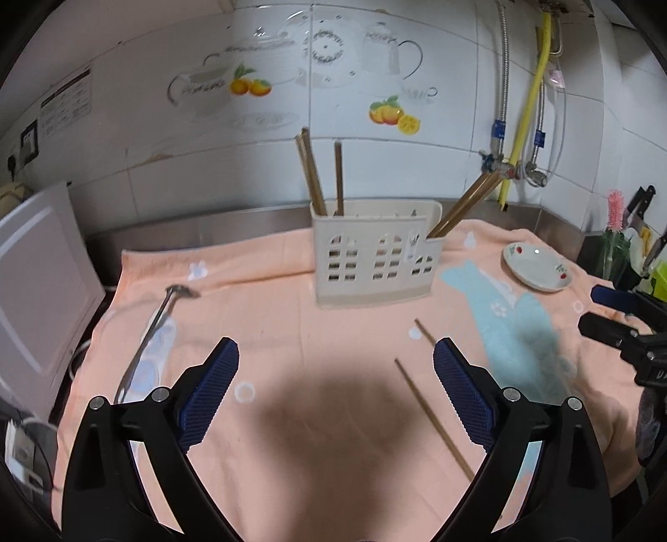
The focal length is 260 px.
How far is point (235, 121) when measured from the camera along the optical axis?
331mm

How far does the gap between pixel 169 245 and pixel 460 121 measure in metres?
0.59

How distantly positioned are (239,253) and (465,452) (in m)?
0.43

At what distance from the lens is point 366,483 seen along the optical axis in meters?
0.17

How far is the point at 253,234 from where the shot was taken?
416mm

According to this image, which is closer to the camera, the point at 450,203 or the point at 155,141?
the point at 155,141

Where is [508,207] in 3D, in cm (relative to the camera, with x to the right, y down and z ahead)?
(41.8, -15.1, 50.9)

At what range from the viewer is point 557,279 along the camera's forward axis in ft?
1.37

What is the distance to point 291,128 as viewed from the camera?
1.181ft

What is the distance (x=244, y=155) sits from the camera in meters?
0.37

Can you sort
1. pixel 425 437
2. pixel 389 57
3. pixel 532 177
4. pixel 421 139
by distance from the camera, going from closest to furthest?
pixel 425 437
pixel 389 57
pixel 421 139
pixel 532 177

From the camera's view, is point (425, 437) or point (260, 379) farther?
point (260, 379)

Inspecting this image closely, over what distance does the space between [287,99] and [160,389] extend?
405mm

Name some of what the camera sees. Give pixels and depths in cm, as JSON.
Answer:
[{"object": "utensil holder", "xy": [375, 259], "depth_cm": 33.9}, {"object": "ladle", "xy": [154, 329], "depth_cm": 29.3}]

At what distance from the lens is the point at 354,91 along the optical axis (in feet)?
1.13

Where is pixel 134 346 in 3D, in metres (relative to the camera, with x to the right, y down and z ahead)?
(-0.276, 0.106, 0.260)

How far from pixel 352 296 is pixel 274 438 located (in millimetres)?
223

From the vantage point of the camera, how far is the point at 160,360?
0.25 meters
